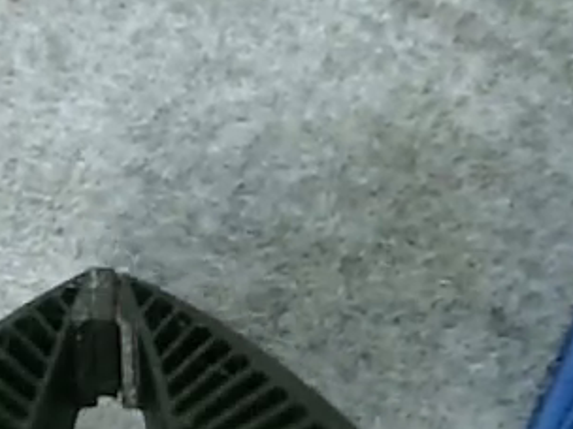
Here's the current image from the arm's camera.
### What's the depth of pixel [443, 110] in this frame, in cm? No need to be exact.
About 12 cm

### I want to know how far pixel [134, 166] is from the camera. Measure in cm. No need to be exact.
About 12 cm

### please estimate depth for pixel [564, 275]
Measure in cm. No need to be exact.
About 13 cm

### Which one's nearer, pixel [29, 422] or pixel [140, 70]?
Pixel [29, 422]

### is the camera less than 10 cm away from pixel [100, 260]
No

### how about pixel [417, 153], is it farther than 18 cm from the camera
No

